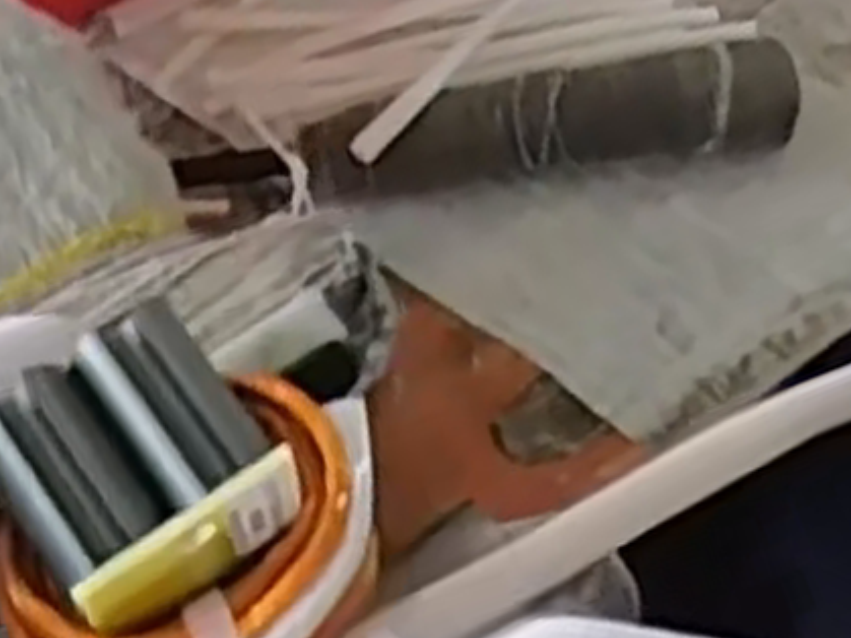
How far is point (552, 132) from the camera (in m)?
0.418
